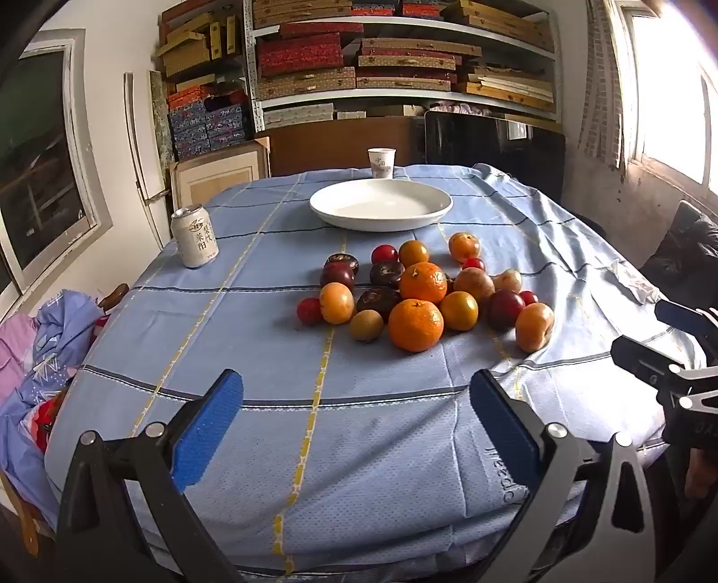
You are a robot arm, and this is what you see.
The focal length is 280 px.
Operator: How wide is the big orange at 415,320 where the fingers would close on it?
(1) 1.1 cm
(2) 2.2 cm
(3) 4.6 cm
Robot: 3
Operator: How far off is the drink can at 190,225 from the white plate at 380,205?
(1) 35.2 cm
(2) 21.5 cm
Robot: 1
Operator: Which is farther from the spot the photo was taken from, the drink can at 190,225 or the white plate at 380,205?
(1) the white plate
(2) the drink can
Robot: 1
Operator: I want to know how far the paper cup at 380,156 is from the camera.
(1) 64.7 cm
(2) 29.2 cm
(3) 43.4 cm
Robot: 1
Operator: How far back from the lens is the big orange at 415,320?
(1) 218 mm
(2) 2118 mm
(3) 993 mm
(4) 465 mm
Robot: 1
